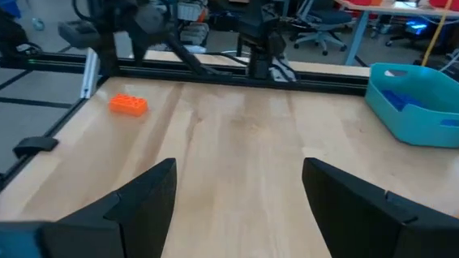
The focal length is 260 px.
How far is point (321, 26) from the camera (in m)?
3.152
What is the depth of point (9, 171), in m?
0.362
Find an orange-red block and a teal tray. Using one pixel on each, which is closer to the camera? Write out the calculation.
Orange-red block: at (129, 105), depth ~ 48.5 cm
Teal tray: at (432, 122), depth ~ 41.4 cm
Depths: 41.4 < 48.5
Closer: teal tray
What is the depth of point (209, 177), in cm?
37.4
